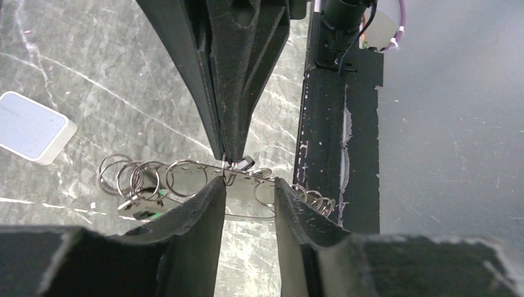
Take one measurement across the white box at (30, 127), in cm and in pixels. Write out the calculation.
Real span ≈ 7.2 cm
Edges: (18, 155), (42, 104)
Apparent span = √((42 − 18)² + (155 − 104)²) = 56 px
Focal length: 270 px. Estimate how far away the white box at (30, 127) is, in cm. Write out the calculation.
Depth = focal length × real span ÷ apparent span = 270 × 7.2 ÷ 56 = 34.7 cm
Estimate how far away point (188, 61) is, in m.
0.10
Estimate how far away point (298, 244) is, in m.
0.07
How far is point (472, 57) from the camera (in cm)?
45.6
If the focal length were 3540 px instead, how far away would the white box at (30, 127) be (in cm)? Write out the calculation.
Depth = focal length × real span ÷ apparent span = 3540 × 7.2 ÷ 56 = 455.1 cm
